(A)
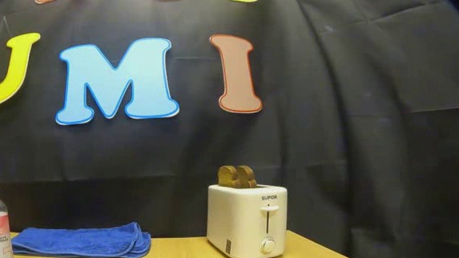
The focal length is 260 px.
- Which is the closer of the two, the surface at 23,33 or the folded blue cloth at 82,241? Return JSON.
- {"answer": "folded blue cloth at 82,241"}
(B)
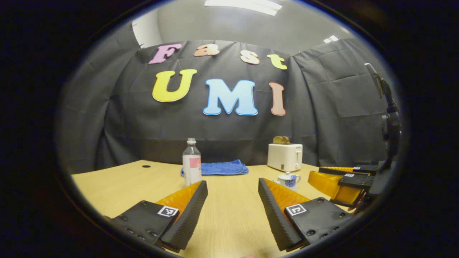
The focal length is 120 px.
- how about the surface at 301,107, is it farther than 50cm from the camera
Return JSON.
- {"answer": true}
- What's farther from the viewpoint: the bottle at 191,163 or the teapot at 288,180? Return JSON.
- {"answer": "bottle"}
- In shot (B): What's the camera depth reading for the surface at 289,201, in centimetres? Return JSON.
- {"answer_cm": 7.5}
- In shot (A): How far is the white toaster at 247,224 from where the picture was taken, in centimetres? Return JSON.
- {"answer_cm": 45.6}
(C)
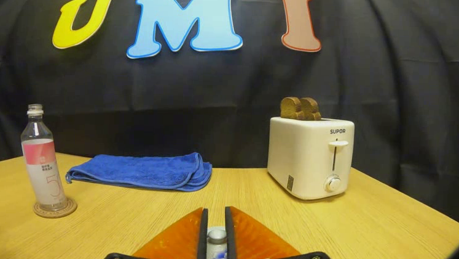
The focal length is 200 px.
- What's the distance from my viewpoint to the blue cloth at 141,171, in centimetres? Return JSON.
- {"answer_cm": 42.5}
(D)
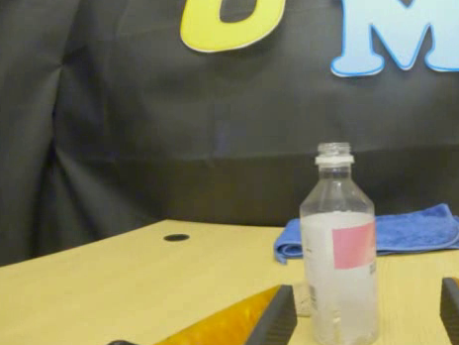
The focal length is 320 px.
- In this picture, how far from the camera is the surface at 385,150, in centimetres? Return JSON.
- {"answer_cm": 59.7}
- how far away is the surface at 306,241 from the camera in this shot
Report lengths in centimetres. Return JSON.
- {"answer_cm": 24.9}
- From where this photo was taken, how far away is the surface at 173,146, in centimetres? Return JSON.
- {"answer_cm": 83.1}
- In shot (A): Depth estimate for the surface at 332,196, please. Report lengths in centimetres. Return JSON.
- {"answer_cm": 73.7}
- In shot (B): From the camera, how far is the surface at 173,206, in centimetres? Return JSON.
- {"answer_cm": 7.1}
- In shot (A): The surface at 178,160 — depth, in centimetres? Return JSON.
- {"answer_cm": 67.4}
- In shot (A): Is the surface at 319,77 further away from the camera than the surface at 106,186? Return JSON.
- {"answer": true}
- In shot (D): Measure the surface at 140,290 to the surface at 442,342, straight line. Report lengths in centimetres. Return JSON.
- {"answer_cm": 39.3}
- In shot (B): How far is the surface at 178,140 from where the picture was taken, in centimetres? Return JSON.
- {"answer_cm": 68.6}
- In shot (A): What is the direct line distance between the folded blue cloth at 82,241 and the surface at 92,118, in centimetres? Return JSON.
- {"answer_cm": 37.6}
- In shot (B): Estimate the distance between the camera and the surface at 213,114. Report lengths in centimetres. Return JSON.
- {"answer_cm": 72.7}
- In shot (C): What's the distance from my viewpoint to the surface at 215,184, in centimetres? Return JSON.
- {"answer_cm": 43.1}
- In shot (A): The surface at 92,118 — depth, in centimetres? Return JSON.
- {"answer_cm": 62.4}
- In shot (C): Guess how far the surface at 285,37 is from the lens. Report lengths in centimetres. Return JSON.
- {"answer_cm": 53.0}
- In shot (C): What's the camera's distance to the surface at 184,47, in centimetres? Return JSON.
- {"answer_cm": 50.6}
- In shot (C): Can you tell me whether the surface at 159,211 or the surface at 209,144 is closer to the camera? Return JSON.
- {"answer": "surface at 159,211"}
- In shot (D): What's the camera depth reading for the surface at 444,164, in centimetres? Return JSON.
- {"answer_cm": 54.7}
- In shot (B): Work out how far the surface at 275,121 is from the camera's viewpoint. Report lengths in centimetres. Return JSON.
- {"answer_cm": 80.9}
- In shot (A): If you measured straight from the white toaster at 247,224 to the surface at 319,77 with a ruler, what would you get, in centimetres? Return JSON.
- {"answer_cm": 64.6}
